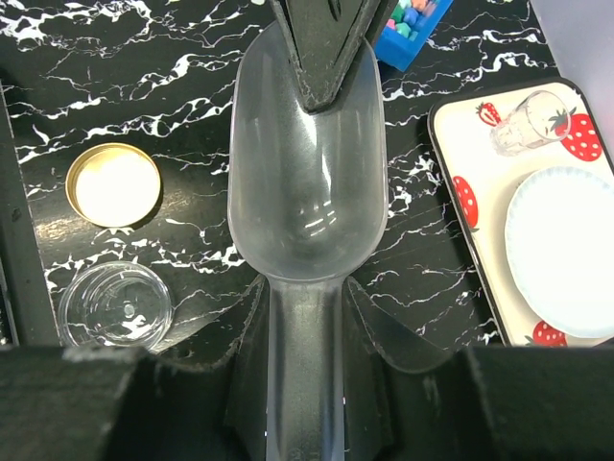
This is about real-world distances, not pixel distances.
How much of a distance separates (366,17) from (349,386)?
132mm

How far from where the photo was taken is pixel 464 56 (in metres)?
0.516

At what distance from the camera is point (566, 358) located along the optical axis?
33 mm

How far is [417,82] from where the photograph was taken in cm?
48.8

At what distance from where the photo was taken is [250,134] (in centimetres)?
14.9

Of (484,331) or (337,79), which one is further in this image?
(484,331)

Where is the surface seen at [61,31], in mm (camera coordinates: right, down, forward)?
(-264, -215, 394)

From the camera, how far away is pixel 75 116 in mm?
381

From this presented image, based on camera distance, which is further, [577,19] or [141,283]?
[577,19]

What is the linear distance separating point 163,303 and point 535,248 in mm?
433

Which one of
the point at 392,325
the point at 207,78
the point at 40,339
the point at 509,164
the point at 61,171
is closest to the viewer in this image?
the point at 392,325

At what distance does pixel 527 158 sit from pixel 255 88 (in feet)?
1.543

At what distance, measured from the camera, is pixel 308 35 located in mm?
149

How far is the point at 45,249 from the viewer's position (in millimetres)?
353

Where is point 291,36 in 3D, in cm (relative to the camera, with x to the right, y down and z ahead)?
(-0.8, -7.9, 15.0)

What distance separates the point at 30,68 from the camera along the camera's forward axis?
380mm

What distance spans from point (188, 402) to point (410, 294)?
0.406 metres
